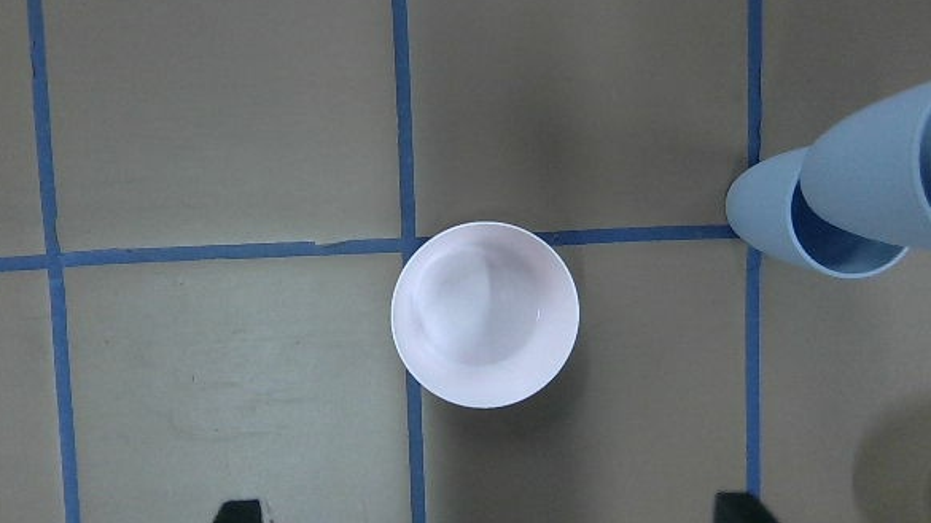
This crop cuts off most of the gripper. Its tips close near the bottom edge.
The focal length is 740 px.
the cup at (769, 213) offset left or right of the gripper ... Right by 187 millimeters.
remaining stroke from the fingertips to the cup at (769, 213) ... 283 millimeters.
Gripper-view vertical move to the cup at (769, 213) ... Up.
